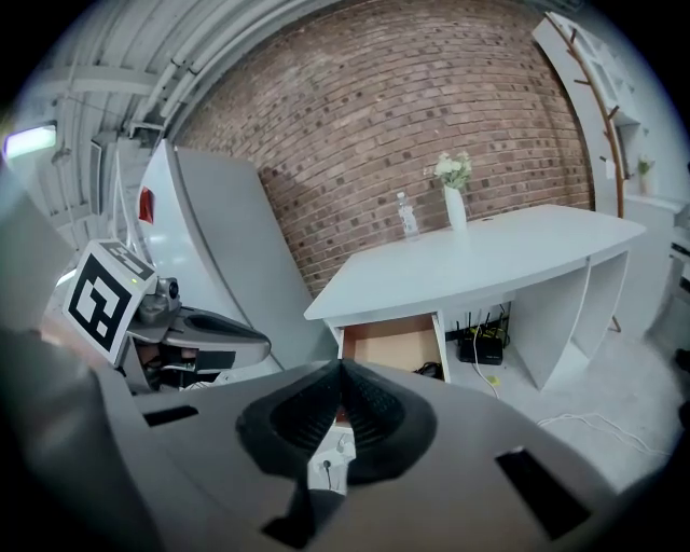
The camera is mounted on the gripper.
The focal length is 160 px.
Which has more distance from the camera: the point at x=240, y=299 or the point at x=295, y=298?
point at x=295, y=298
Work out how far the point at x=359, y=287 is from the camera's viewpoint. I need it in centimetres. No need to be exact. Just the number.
47
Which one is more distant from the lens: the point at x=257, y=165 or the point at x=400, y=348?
point at x=257, y=165
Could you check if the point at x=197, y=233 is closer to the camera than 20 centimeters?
no
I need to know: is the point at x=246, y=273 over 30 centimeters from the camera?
yes
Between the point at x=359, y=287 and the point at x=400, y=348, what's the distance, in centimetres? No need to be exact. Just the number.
24
